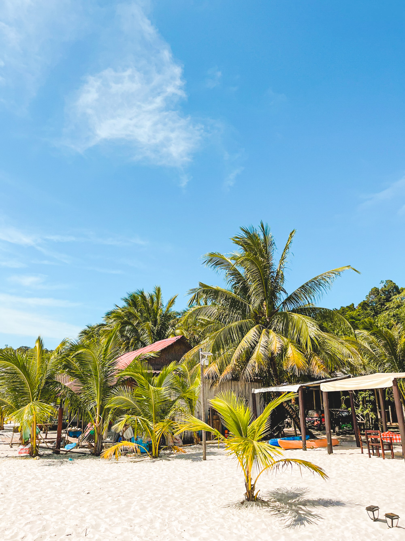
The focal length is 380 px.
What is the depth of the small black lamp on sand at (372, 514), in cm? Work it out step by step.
Endpoints: (373, 505), (373, 520)
Real size: about 20.4 cm
Size in pixels = 520 - 505 = 15 px
Distance = focal length * real size / size in pixels = 380 * 20.4 / 15 = 516.8 cm
